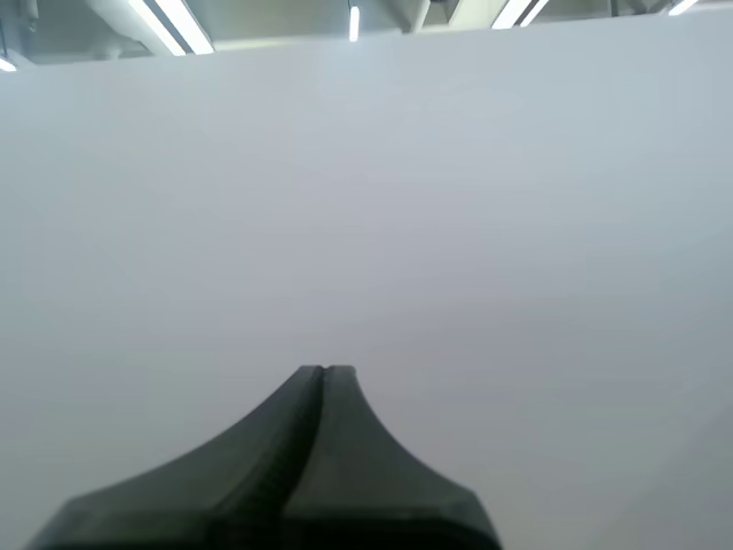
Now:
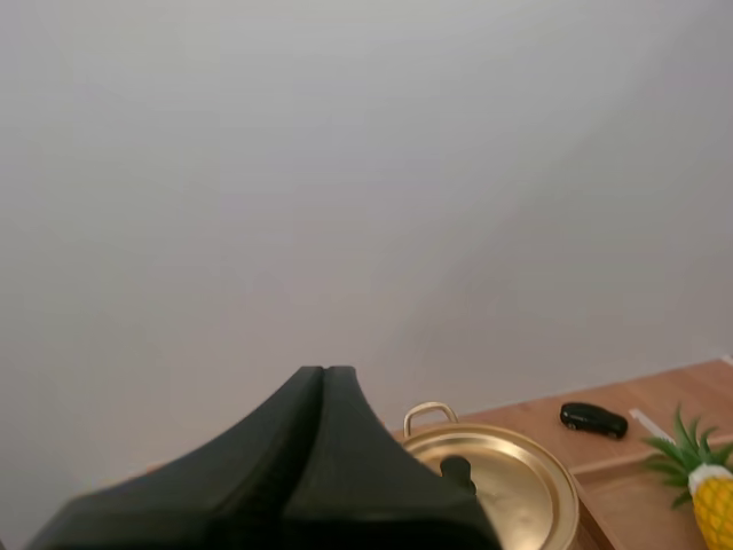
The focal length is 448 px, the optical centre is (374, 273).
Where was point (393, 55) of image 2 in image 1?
[454, 405]
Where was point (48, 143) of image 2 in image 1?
[92, 470]
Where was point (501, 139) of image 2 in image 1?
[560, 485]
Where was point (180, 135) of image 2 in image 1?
hidden
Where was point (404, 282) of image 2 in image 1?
out of view
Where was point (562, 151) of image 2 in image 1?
[625, 499]
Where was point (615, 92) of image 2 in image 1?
[682, 444]
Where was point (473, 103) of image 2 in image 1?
[533, 451]
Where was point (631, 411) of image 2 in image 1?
out of view
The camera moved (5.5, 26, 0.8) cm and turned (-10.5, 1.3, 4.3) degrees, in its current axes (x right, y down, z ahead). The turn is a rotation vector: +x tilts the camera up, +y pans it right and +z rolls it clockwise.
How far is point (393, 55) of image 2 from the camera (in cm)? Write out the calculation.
Same point in image 1: (454, 405)
Lens distortion: small
With the camera's turn undone = (454, 405) rotated by (10.5, -1.3, -4.3) degrees = (447, 314)
Disparity in y = 314 − 55 = 259 px
Pixels from centre = 314 − 273 = 41 px
Depth = (focal length × move down − pixels from centre × move ahead) / disparity = (448 × 26 − 41 × 0.8) / 259 = (11648 − 32.8) / 259 = 11615.2 / 259 = 44.8 cm
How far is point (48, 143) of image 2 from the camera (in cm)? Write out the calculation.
Same point in image 1: (92, 470)
Lens distortion: small
With the camera's turn undone = (92, 470) rotated by (10.5, -1.3, -4.3) degrees = (108, 400)
Disparity in y = 400 − 143 = 257 px
Pixels from centre = 400 − 273 = 127 px
Depth = (focal length × move down − pixels from centre × move ahead) / disparity = (448 × 26 − 127 × 0.8) / 257 = (11648 − 101.6) / 257 = 11546.4 / 257 = 44.9 cm
